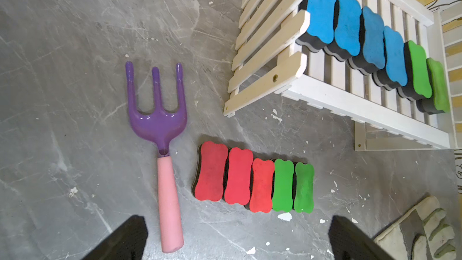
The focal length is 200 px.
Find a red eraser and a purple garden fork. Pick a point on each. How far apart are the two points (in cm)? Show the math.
Red eraser: pixel (238, 193), depth ≈ 27.0 cm
Purple garden fork: pixel (160, 126), depth ≈ 25.6 cm
Gap in the image plane ≈ 13.4 cm
Depth gap = 27.0 - 25.6 = 1.4 cm
Total distance = √(gap in the image plane² + depth gap²) = √(13.4² + 1.4²) = 13.5 cm
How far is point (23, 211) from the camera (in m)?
0.20
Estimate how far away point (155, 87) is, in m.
0.27
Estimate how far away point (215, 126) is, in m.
0.29
